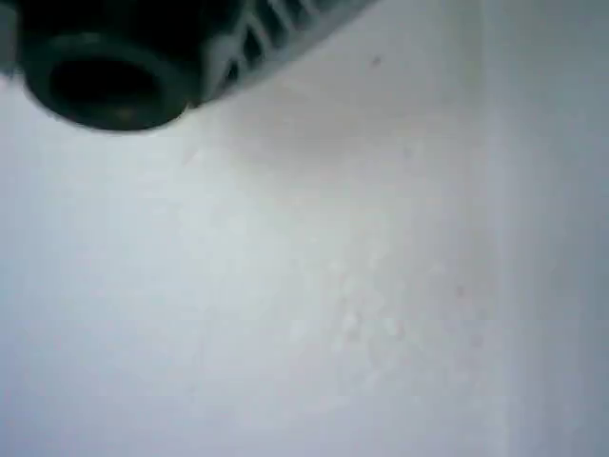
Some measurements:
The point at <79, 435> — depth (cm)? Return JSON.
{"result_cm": 16.1}
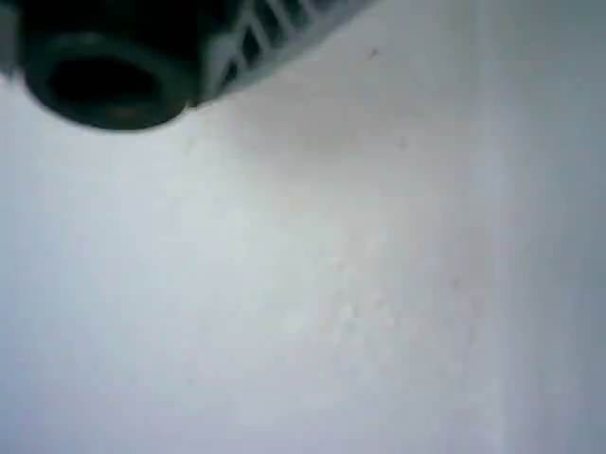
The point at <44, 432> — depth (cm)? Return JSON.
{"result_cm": 16.2}
